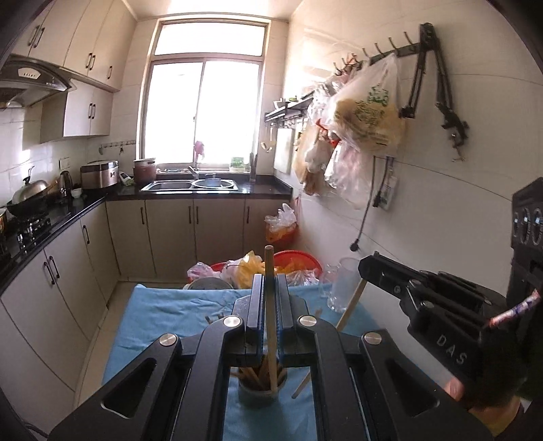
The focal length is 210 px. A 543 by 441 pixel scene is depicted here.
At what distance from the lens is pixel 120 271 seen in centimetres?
142.4

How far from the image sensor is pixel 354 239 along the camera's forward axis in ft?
2.67

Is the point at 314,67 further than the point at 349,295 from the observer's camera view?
Yes

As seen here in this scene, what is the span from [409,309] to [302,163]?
107.5 cm

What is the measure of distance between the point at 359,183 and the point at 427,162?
28.6 centimetres

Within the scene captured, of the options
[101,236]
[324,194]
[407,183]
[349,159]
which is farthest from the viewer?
[101,236]

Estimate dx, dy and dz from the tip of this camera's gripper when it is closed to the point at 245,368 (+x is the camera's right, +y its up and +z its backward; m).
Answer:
(-0.036, -0.182, -0.131)

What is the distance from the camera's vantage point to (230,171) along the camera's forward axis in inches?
75.58

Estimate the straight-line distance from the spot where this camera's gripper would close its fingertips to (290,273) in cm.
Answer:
89.0

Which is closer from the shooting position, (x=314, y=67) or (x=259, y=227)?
(x=314, y=67)

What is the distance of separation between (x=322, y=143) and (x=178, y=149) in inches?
57.74

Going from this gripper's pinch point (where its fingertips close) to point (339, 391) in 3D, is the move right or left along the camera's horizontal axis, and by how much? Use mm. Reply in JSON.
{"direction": "right", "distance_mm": 20}

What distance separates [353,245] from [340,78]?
2.275 ft

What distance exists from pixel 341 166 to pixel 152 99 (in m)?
1.91

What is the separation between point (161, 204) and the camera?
1319 mm

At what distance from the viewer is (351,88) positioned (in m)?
0.48

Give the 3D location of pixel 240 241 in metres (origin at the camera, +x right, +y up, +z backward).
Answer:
(-0.222, -0.115, -1.570)

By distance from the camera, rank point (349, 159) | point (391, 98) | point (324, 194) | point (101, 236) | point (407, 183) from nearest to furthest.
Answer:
point (391, 98)
point (407, 183)
point (349, 159)
point (324, 194)
point (101, 236)

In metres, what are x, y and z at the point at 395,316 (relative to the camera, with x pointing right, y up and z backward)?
(0.419, -0.302, -0.556)

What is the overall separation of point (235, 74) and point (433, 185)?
1.95 m

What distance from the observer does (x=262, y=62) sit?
5.180ft

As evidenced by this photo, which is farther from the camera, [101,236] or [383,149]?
[101,236]

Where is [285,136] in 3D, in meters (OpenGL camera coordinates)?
(0.124, 0.703, -1.525)

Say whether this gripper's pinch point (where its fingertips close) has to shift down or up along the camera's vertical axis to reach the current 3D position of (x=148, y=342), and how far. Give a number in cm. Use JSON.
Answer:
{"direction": "down", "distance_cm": 23.7}

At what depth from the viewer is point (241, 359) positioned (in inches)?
2.62

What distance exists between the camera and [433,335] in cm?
6.1

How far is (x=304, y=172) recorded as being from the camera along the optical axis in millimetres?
1054
